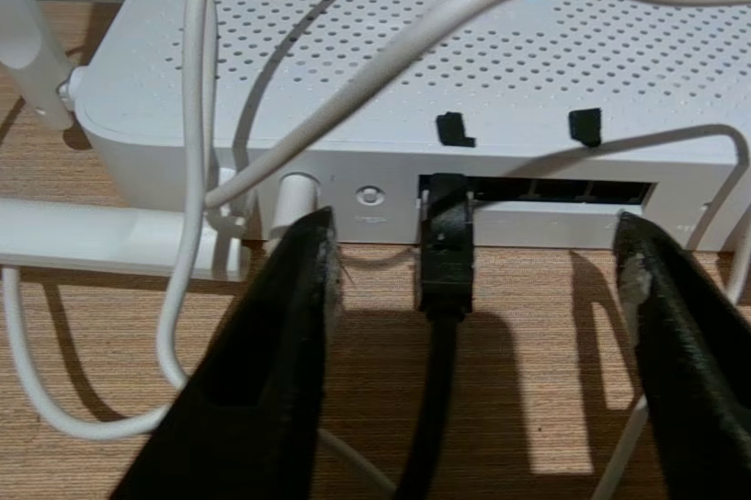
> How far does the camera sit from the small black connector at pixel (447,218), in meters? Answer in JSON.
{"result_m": 0.14}
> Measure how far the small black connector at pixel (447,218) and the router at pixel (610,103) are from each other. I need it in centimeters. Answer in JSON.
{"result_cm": 6}
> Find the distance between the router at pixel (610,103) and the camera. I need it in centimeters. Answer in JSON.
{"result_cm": 16}
